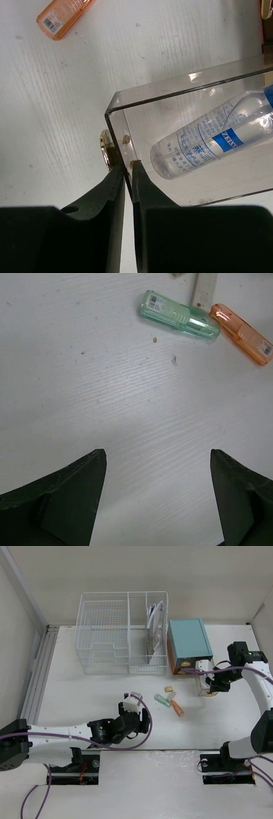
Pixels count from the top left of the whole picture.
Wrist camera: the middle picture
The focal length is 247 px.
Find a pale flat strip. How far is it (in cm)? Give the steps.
Pixel: (205, 289)
Opposite edges: (193, 288), (214, 293)
Size in pixels = √((214 - 193)² + (293 - 288)²) = 22 px
Physical size ≈ 2.2 cm
Distance = focal length × physical size / size in pixels = 247 × 2.2 / 22 = 24.7 cm
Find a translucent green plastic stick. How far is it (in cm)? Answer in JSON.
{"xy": [179, 315], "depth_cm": 24.0}
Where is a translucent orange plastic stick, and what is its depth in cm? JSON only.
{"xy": [241, 334], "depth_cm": 25.8}
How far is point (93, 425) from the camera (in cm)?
21.6
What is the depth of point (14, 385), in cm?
20.3
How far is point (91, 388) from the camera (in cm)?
22.0
